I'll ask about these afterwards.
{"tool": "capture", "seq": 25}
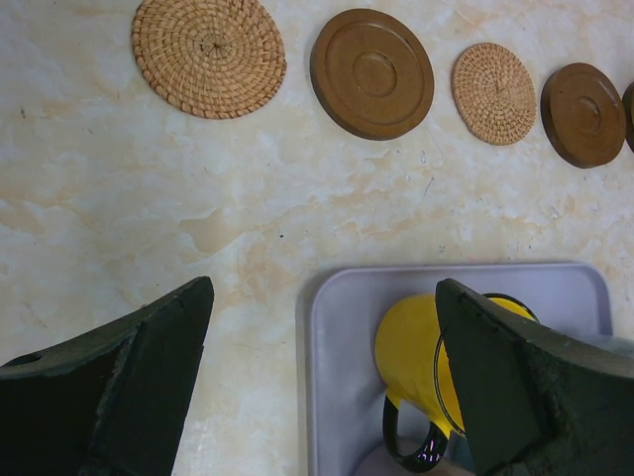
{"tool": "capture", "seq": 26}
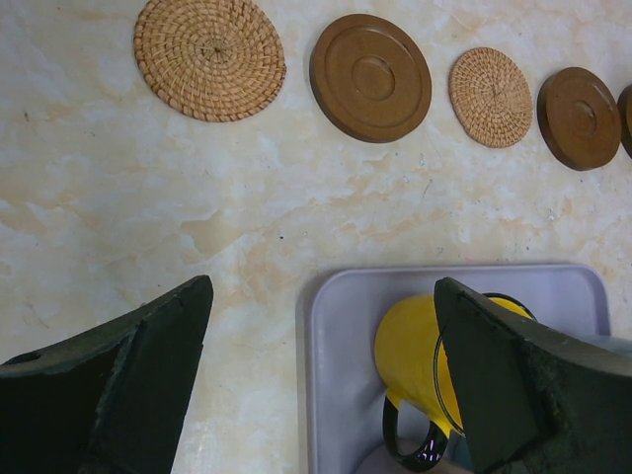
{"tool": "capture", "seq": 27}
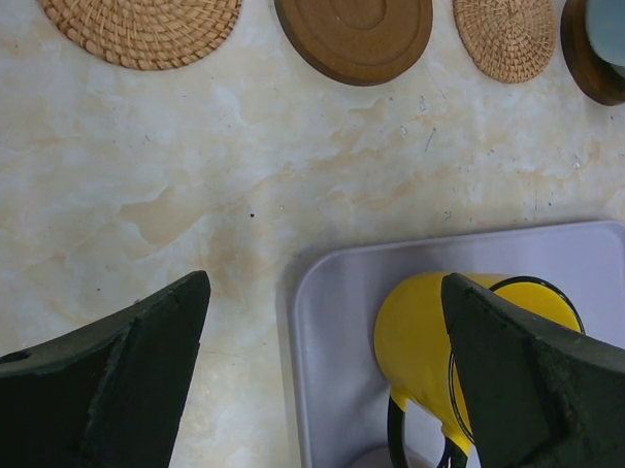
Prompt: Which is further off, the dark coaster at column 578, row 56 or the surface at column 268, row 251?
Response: the dark coaster at column 578, row 56

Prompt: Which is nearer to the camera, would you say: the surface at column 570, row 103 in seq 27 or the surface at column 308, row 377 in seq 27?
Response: the surface at column 308, row 377 in seq 27

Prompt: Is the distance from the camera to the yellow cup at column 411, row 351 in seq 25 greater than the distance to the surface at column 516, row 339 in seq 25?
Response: yes

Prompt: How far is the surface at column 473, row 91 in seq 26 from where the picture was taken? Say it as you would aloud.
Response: thirty-six centimetres

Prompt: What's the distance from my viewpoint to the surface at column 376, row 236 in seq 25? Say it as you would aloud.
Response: thirty-one centimetres

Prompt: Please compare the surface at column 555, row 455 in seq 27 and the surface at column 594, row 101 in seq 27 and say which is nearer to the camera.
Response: the surface at column 555, row 455 in seq 27

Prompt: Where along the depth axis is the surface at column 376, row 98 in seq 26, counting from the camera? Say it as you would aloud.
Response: thirty-two centimetres

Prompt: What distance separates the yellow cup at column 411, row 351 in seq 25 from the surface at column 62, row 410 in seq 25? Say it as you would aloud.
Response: twenty-one centimetres

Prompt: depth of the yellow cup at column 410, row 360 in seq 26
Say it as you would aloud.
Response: twenty-four centimetres

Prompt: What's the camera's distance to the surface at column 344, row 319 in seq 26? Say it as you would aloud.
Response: twenty-nine centimetres

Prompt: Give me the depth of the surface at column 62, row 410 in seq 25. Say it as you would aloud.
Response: seven centimetres

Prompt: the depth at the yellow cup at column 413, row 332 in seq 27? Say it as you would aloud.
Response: twenty-two centimetres

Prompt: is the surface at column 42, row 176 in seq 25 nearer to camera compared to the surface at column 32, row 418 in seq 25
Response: no

